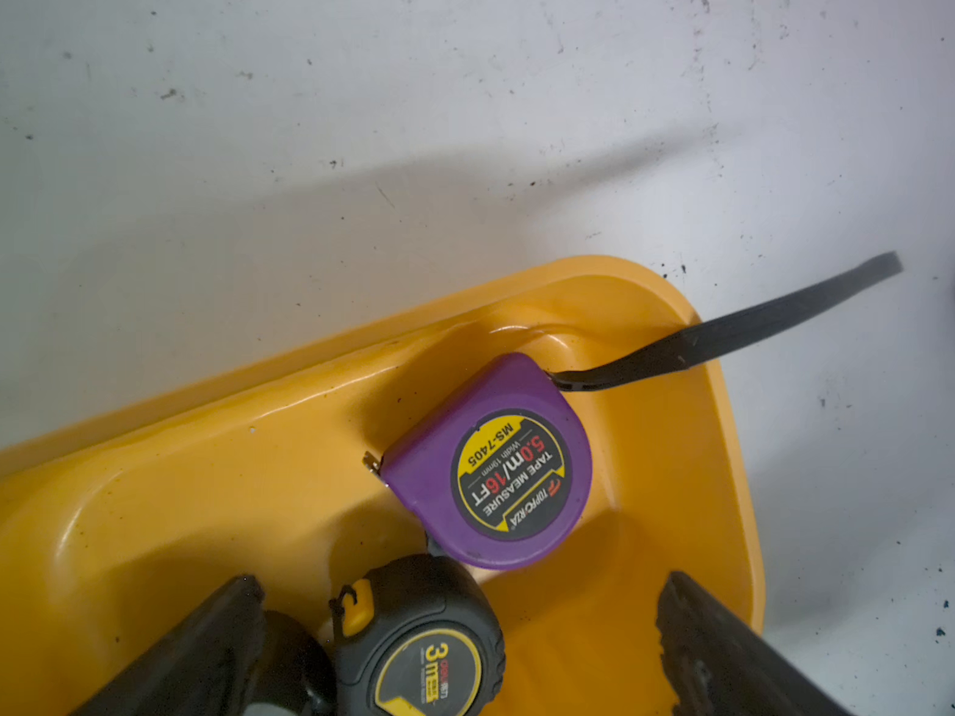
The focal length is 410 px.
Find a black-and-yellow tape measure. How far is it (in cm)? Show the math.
Position in the image: (417, 629)
Edges: (334, 648), (503, 638)
Size in pixels = sqrt((503 - 334)^2 + (648 - 638)^2) = 169 px
Real size ≈ 6.1 cm
Distance = focal length * real size / size in pixels = 410 * 6.1 / 169 = 14.8 cm
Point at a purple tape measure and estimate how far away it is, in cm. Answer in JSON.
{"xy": [490, 468], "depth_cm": 15.0}
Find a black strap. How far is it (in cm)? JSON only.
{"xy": [706, 341], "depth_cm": 12.9}
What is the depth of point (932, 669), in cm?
27.8
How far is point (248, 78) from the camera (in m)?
0.153
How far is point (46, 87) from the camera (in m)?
0.138
